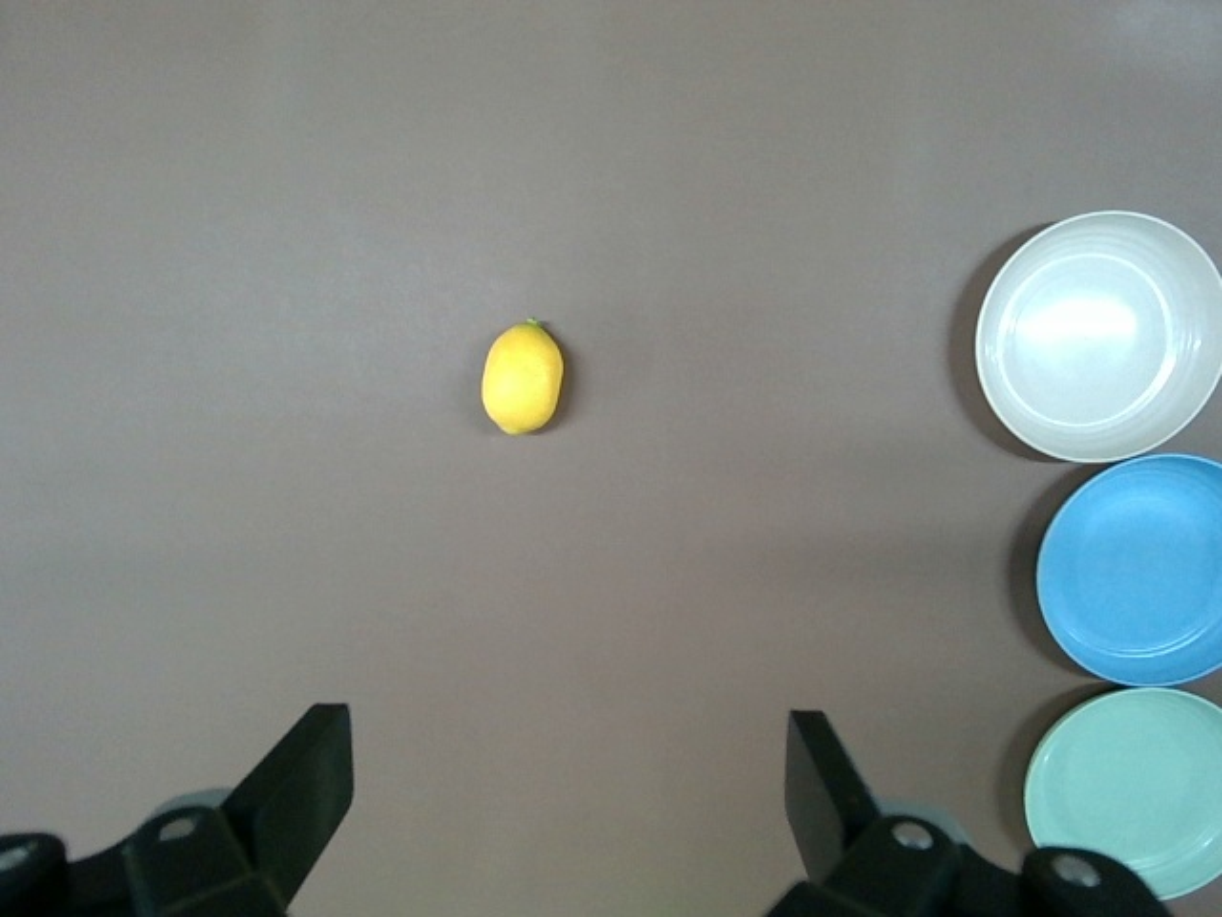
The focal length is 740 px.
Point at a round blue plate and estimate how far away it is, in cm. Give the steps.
Position in the image: (1131, 553)
Edge pixels: (1129, 461), (1129, 684)
Size in the image = 684 - 461 = 223 px
True size ≈ 19.3 cm
Depth = focal length × true size / size in the image = 740 × 19.3 / 223 = 64.0 cm
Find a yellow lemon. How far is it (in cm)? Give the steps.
Position in the image: (524, 367)
Edge pixels: (512, 434), (533, 320)
Size in the image = √((533 - 512)² + (434 - 320)²) = 116 px
True size ≈ 9.3 cm
Depth = focal length × true size / size in the image = 740 × 9.3 / 116 = 59.3 cm
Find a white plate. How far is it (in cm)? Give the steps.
Position in the image: (1100, 316)
Edge pixels: (1098, 213), (1098, 461)
Size in the image = 461 - 213 = 248 px
True size ≈ 19.8 cm
Depth = focal length × true size / size in the image = 740 × 19.8 / 248 = 59.1 cm
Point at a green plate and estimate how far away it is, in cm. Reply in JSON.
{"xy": [1127, 774], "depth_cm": 64.8}
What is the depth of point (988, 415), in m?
0.620
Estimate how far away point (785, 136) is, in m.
0.595
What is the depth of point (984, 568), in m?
0.636
